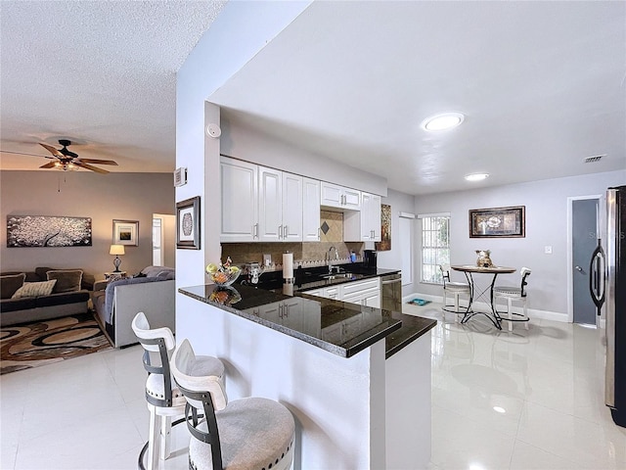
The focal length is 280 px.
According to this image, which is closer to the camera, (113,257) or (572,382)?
(572,382)

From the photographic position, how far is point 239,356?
66.7 inches

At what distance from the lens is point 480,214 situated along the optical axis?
554cm

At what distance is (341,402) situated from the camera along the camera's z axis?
1116mm

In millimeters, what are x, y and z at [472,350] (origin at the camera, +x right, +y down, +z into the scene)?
(2020, 1452, 3488)

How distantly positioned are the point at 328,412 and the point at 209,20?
7.51ft

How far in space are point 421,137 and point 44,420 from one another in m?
4.08

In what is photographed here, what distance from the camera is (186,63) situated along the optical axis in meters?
2.12

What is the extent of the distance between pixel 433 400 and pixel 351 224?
8.60 feet

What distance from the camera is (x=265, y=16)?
1411mm

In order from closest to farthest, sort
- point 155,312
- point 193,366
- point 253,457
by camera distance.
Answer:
point 253,457, point 193,366, point 155,312

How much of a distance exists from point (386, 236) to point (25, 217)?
23.6 ft

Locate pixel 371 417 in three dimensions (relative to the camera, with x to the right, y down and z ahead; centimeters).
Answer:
(21, 67, 102)

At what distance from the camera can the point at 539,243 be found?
493 cm

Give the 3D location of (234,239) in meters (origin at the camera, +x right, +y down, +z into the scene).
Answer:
(-0.70, 0.04, 2.46)

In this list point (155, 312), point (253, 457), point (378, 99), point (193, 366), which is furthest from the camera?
point (155, 312)

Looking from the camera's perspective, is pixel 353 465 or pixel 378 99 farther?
pixel 378 99

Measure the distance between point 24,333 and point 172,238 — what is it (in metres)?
3.22

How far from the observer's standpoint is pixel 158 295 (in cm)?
406

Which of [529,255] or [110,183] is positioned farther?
[110,183]

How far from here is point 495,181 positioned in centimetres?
492

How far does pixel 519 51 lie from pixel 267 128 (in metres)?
1.91

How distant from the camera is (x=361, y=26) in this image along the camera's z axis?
51.8 inches
